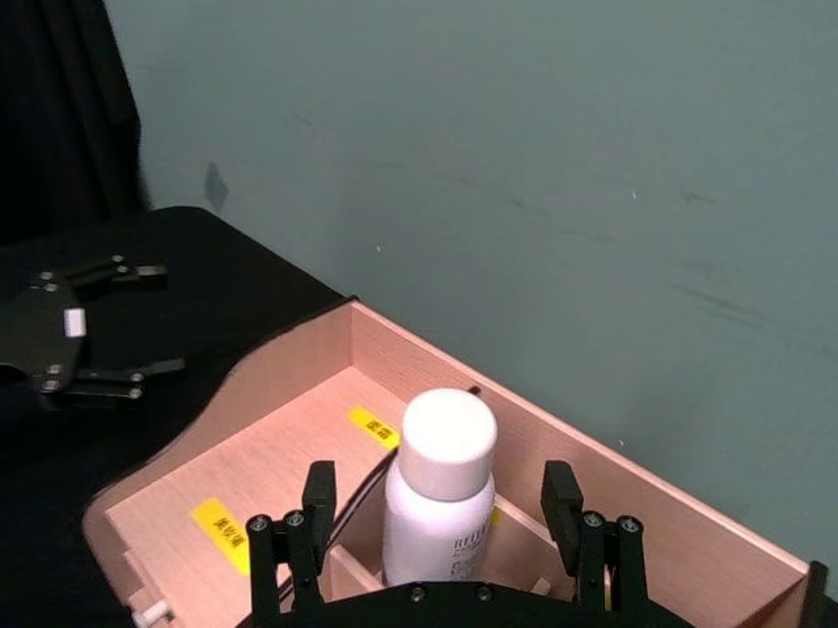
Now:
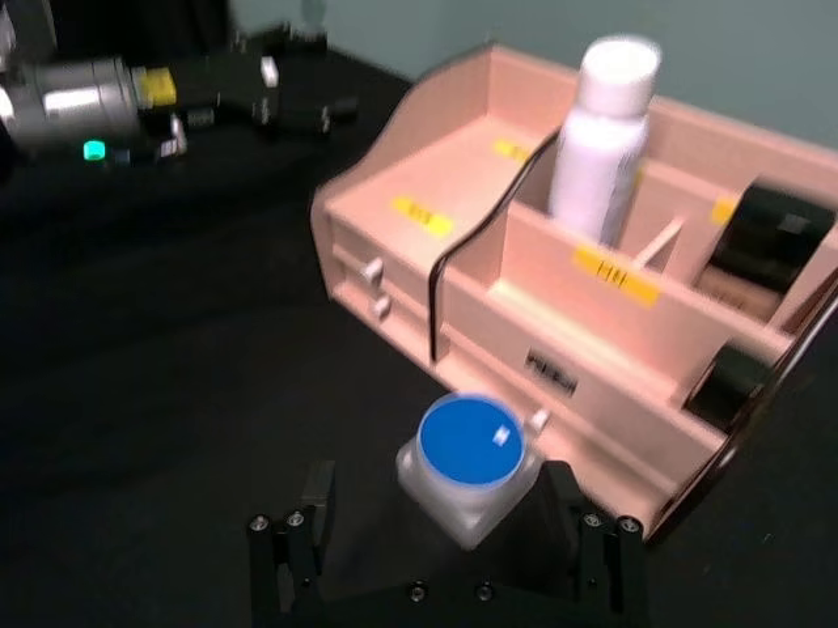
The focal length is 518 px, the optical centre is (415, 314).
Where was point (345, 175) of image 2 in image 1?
[140, 468]
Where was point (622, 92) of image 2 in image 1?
[450, 471]
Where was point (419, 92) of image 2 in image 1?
[256, 358]
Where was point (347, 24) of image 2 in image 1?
[248, 209]
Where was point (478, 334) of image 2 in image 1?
out of view
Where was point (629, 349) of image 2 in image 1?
out of view
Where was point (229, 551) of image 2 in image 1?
out of view
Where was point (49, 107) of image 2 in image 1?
out of view
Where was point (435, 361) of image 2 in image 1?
out of view
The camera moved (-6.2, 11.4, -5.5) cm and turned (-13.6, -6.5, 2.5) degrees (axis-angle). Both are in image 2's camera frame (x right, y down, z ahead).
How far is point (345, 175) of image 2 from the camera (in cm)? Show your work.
In image 1: (140, 468)
Lens distortion: small
Without the rotation = (140, 468) rotated by (13.6, 6.5, -2.5) degrees = (225, 346)
Disparity in y = 346 − 175 = 171 px
Pixels from centre = 346 − 314 = 32 px
Depth = (focal length × move down − pixels from centre × move ahead) ÷ disparity = (518 × 11.4 − 32 × (-5.5)) ÷ 171 = (5905.2 − (-176)) ÷ 171 = 6081.2 ÷ 171 = 35.6 cm
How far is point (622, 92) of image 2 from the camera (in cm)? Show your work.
In image 1: (450, 471)
Lens distortion: small
Without the rotation = (450, 471) rotated by (13.6, 6.5, -2.5) degrees = (511, 342)
Disparity in y = 342 − 92 = 250 px
Pixels from centre = 342 − 314 = 28 px
Depth = (focal length × move down − pixels from centre × move ahead) ÷ disparity = (518 × 11.4 − 28 × (-5.5)) ÷ 250 = (5905.2 − (-154)) ÷ 250 = 6059.2 ÷ 250 = 24.2 cm
